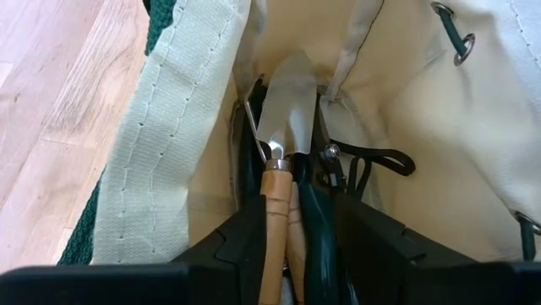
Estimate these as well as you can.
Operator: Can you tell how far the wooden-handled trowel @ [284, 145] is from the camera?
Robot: 16.0 centimetres
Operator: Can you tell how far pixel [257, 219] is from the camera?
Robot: 8.2 centimetres
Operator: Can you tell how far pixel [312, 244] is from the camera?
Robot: 14.6 centimetres
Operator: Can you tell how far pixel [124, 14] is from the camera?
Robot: 24.1 centimetres
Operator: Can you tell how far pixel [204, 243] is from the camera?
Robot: 6.7 centimetres
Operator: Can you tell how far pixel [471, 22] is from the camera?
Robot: 9.7 centimetres
